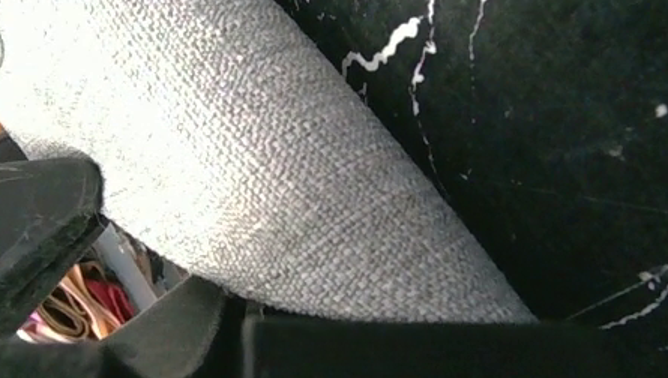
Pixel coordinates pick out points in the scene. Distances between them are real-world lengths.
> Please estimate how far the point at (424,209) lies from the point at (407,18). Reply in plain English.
That's roughly 0.027 meters.
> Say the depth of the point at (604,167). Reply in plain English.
The depth is 0.076 meters.
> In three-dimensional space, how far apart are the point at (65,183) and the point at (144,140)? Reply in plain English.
Roughly 0.029 meters in a straight line.
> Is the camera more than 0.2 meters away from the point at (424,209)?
No.
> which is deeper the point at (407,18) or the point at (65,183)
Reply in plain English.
That's the point at (65,183).
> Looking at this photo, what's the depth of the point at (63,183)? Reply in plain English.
0.120 meters from the camera.
